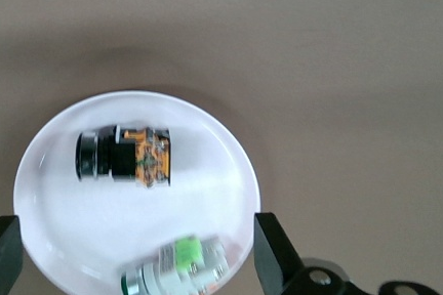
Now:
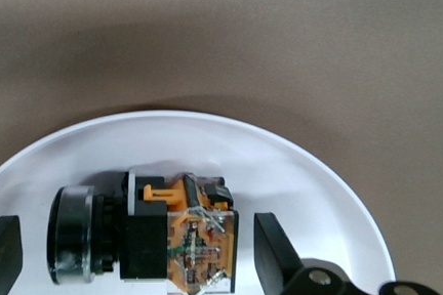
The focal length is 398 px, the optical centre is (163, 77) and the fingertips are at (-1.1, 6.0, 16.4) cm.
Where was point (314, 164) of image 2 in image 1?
[216, 124]
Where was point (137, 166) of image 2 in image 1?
[122, 123]
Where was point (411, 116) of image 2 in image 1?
[271, 97]
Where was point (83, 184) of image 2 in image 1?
[93, 131]
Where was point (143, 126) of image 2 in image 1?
[125, 100]
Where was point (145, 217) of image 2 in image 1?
[124, 144]
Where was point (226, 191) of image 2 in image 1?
[167, 134]
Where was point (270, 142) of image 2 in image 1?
[194, 111]
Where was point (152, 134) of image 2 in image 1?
[130, 105]
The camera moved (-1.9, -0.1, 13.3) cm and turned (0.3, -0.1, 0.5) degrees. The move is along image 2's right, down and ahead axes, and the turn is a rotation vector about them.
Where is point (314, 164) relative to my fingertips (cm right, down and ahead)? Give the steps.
Same point in image 1: (216, 124)
Lens distortion: small
Without the rotation = (216, 124) rotated by (-0.3, 0.1, -0.5) degrees = (217, 126)
Shift in x = 217 - 314 = -97 px
Pixels from centre = 217 - 163 = 54 px
Depth = (focal length * move right - pixels from centre * move ahead) / shift = (398 * (-1.9) - 54 * 13.3) / (-97) = (-756.2 - 718.2) / (-97) = -1474.4 / (-97) = 15.2 cm
Right of the camera = (x - centre x) * depth / focal length = (314 - 163) * 15.2 / 398 = 5.8 cm
Down from the camera = (y - centre y) * depth / focal length = (164 - 77) * 15.2 / 398 = 3.3 cm
From the fingertips = (right, down, depth) - fingertips = (5.8, 3.3, 15.2) - (-1.1, 6.0, 16.4) = (6.9, -2.7, -1.2) cm
Between the fingers? no
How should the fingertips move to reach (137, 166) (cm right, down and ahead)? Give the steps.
Same point in image 1: (122, 123)
Lens distortion: small
Without the rotation = (122, 123) rotated by (-0.3, 0.1, -0.5) degrees = (123, 125)
Shift in y = 125 - 166 = -41 px
Pixels from centre = 125 - 77 = 48 px
Depth = (focal length * move down - pixels from centre * move ahead) / shift = (398 * (-0.1) - 48 * 13.3) / (-41) = (-39.8 - 638.4) / (-41) = -678.2 / (-41) = 16.5 cm
Right of the camera = (x - centre x) * depth / focal length = (137 - 163) * 16.5 / 398 = -1.1 cm
Down from the camera = (y - centre y) * depth / focal length = (166 - 77) * 16.5 / 398 = 3.7 cm
From the fingertips = (right, down, depth) - fingertips = (-1.1, 3.7, 16.5) - (-1.1, 6.0, 16.4) = (0.0, -2.3, 0.1) cm
Between the fingers? no
